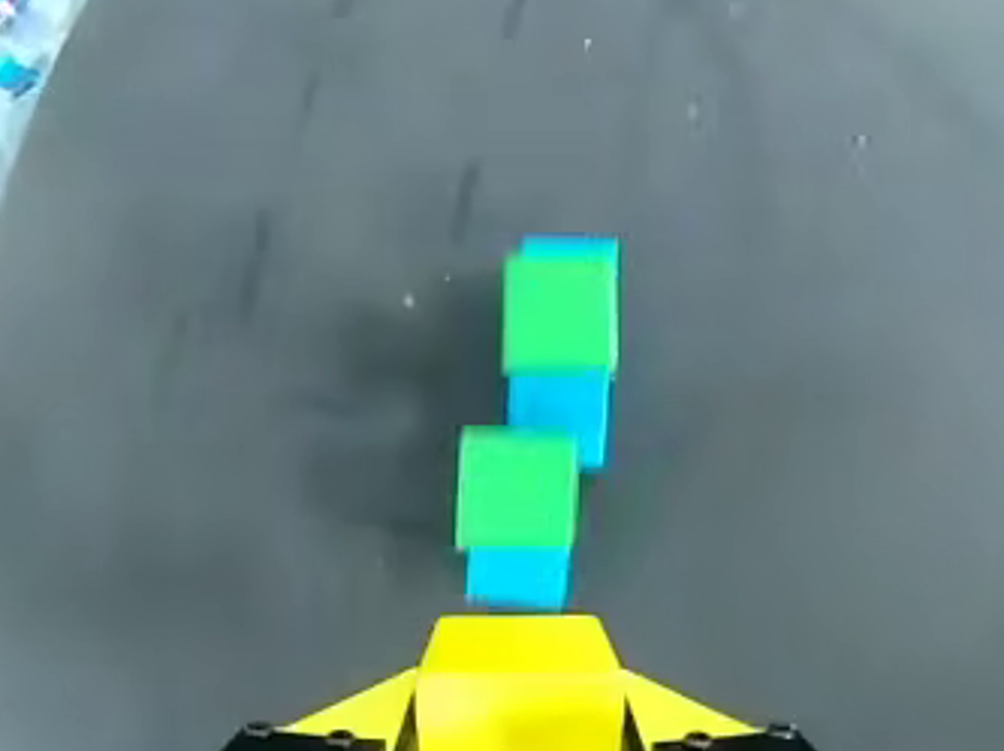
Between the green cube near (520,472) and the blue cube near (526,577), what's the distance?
around 0.044 m
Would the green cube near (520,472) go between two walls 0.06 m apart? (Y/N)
Y
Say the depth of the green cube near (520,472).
around 0.164 m
